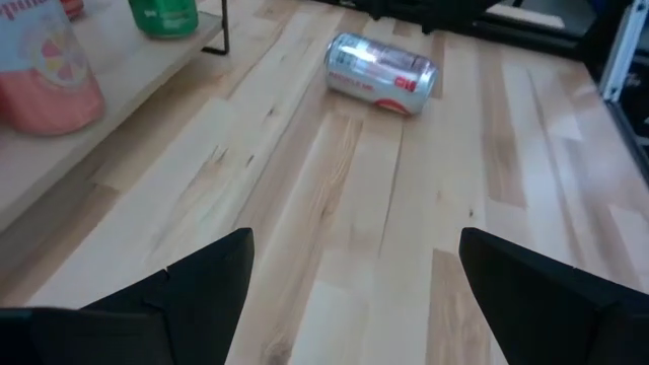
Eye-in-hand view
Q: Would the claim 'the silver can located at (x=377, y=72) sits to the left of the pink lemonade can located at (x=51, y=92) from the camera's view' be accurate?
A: no
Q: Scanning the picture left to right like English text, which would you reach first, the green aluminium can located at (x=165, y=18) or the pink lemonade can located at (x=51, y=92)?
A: the pink lemonade can
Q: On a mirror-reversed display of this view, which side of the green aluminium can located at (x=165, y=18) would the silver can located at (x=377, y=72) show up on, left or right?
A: left
